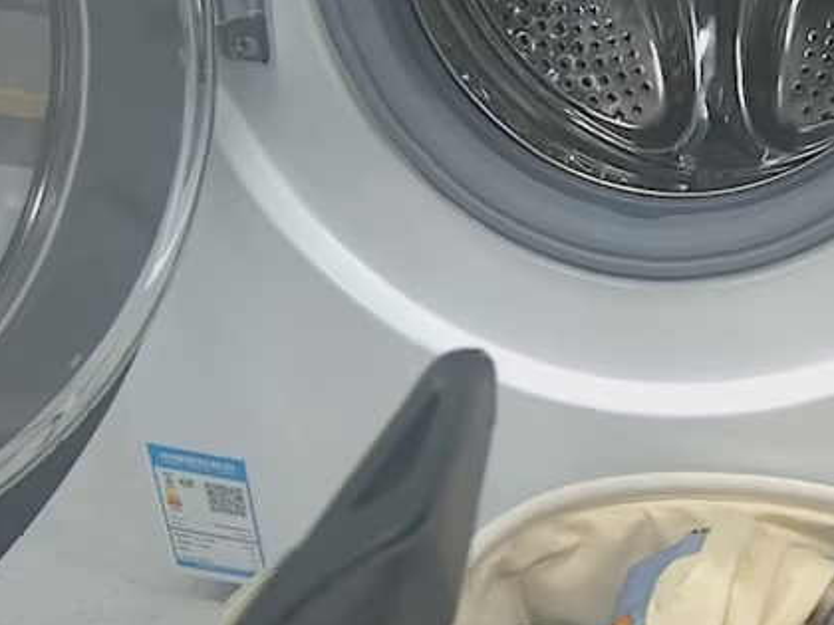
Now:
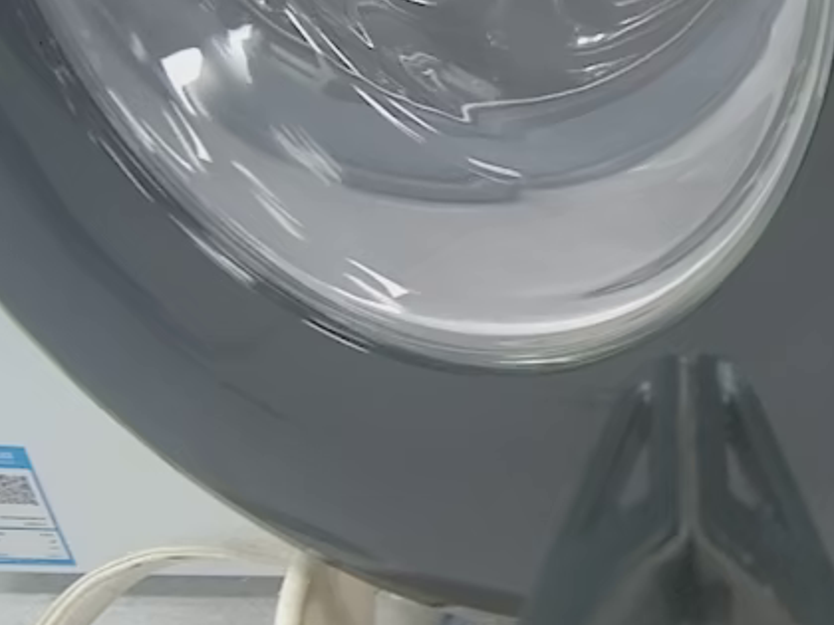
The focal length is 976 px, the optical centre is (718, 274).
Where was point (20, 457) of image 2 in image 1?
[239, 470]
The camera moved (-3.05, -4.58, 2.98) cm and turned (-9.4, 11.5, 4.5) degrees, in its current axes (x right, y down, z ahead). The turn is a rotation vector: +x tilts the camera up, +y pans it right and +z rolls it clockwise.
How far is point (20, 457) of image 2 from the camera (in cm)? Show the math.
In image 1: (239, 470)
Lens distortion: too large to triangulate
Depth ≈ 52.8 cm
